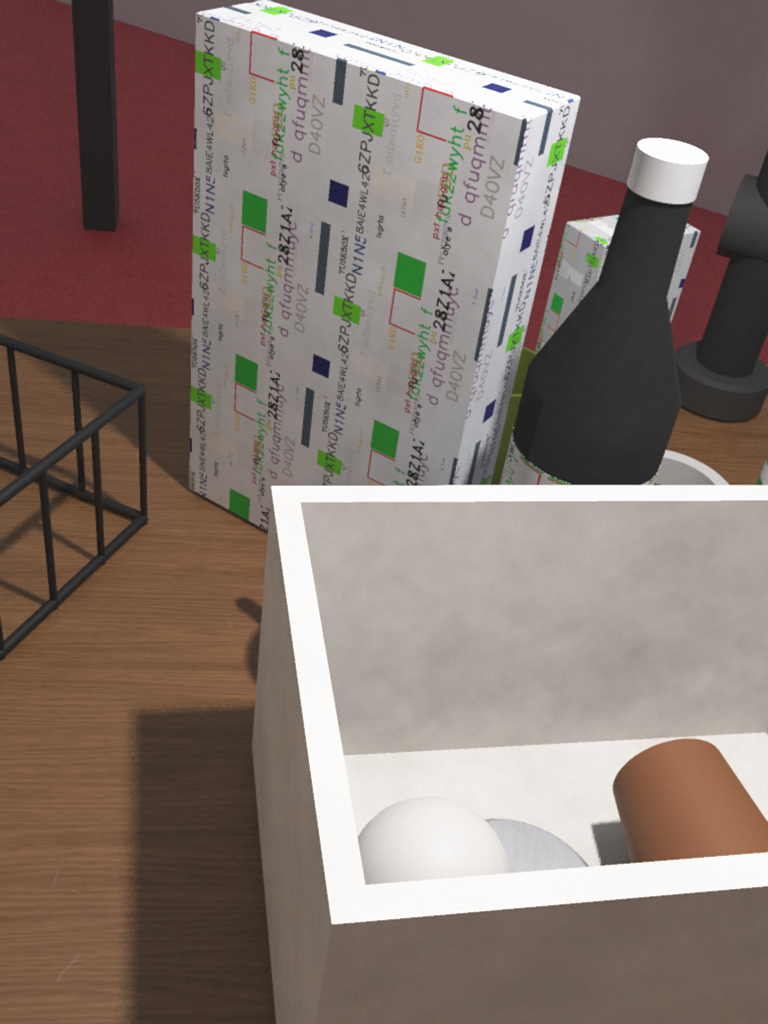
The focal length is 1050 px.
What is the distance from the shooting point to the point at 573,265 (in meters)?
0.702

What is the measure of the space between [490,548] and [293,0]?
3853 mm

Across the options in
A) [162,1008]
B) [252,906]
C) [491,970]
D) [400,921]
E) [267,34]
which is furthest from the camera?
[267,34]

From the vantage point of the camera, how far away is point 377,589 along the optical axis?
475 millimetres

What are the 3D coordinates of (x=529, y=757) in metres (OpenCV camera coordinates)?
(0.077, 0.131, 0.560)

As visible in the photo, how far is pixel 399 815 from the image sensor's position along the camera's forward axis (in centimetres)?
40.8

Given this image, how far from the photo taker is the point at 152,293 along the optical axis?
2.482 m

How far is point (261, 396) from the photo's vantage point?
2.064 ft

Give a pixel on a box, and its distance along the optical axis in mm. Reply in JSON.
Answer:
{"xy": [358, 255], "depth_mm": 540}

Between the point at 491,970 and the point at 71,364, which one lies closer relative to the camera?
the point at 491,970

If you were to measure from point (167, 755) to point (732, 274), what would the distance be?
572mm

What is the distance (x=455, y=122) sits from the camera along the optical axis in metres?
0.476

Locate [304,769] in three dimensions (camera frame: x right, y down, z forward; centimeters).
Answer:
(-2.6, 8.4, 34.4)

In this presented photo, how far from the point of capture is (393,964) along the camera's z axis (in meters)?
0.309

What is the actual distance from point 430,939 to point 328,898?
34 millimetres

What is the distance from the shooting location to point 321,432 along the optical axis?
2.017 feet

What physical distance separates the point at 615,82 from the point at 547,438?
10.571ft

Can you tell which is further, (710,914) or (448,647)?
(448,647)
